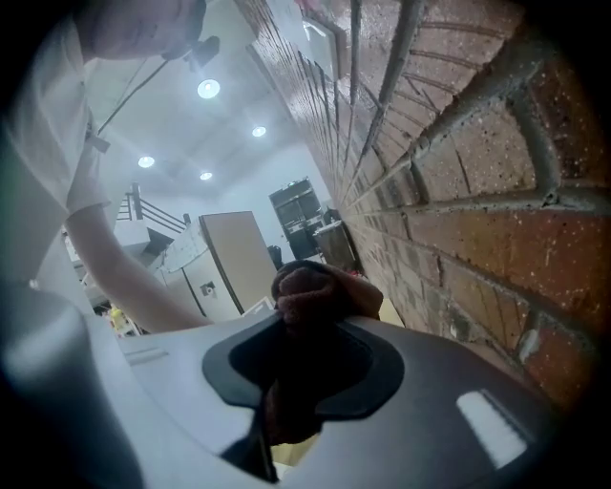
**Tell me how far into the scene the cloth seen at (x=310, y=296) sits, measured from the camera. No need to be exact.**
8cm

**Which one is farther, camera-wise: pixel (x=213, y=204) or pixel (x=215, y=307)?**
Pixel (x=213, y=204)

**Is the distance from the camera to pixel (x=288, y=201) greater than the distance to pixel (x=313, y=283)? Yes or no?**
Yes

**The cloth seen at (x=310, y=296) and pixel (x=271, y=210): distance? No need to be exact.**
549cm

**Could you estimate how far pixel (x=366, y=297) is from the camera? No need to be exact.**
10cm

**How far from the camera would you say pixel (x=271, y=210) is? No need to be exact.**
531cm

